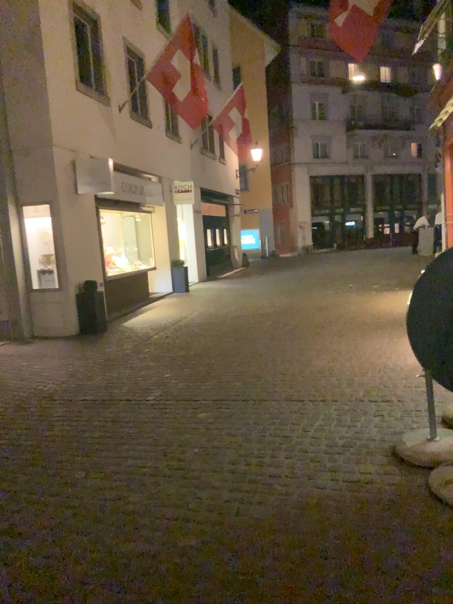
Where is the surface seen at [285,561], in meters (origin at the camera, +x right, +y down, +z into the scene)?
(0.27, 1.21, 2.28)

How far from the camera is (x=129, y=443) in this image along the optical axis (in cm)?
387

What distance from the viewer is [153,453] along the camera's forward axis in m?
3.64

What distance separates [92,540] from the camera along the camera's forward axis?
264 centimetres

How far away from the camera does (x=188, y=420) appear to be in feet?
13.9

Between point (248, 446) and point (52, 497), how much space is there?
133 cm

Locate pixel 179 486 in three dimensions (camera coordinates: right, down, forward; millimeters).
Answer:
(-286, 1179, 3096)

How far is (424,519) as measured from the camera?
246cm

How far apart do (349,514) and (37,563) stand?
62.6 inches

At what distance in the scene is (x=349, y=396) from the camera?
4.25 metres

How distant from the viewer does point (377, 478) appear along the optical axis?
2867mm

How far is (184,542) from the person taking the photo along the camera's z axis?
99.0 inches

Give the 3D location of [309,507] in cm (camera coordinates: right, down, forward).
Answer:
(45, 113, 267)

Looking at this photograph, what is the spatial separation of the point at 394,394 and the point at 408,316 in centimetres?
131

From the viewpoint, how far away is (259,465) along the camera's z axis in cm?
325
